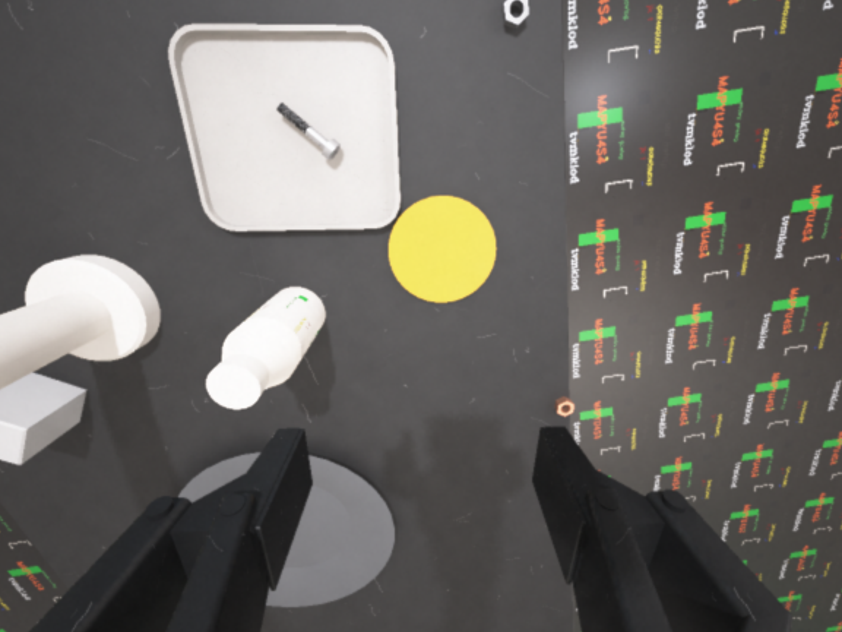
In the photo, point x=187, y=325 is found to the left of the gripper.
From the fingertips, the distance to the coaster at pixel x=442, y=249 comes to 0.21 metres.
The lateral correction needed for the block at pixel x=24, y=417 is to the left.
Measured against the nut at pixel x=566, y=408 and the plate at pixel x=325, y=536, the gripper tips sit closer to the nut.
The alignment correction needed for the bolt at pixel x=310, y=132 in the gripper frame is 0.08 metres to the left and 0.10 metres up.
